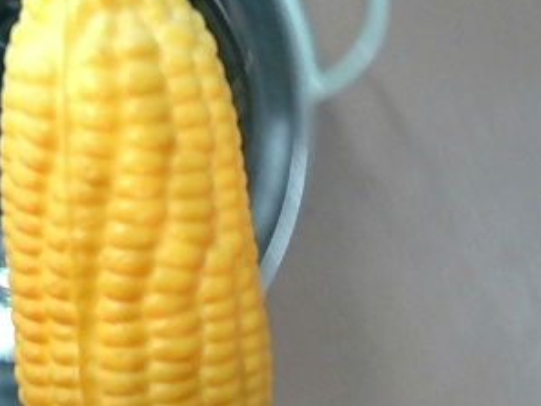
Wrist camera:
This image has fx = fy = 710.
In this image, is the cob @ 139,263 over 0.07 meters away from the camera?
Yes.
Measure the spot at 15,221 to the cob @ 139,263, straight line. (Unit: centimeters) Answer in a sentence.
The 3D distance between the spot at 15,221 and the cob @ 139,263 comes to 2.2 centimeters.
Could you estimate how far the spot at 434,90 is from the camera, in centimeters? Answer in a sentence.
Measured from the camera, the spot at 434,90 is 37.4 centimeters away.
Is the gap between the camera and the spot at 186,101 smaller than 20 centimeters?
Yes.
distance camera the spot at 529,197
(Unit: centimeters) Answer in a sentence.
The distance between the lens and the spot at 529,197 is 38.0 centimeters.
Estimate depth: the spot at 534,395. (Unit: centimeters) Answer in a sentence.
In camera coordinates, the spot at 534,395 has a depth of 39.8 centimeters.
